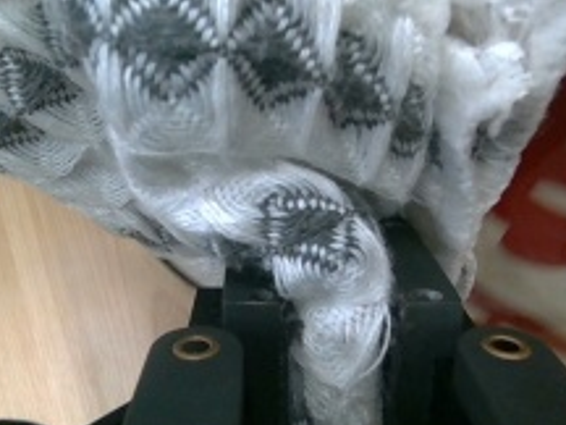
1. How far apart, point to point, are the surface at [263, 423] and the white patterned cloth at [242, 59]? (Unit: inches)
About 1.9 inches.
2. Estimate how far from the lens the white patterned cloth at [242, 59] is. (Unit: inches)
About 2.8 inches.
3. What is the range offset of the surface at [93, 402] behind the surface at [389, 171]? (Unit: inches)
About 3.8 inches.
